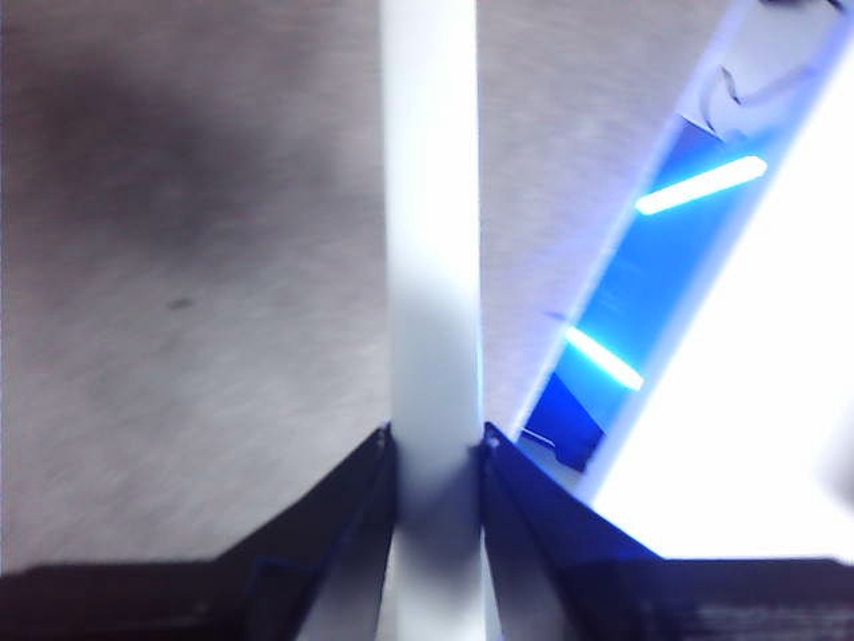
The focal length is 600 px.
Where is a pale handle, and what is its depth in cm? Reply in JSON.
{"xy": [429, 267], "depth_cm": 11.5}
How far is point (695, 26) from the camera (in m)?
0.25
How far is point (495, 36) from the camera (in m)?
0.25
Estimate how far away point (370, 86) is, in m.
0.25
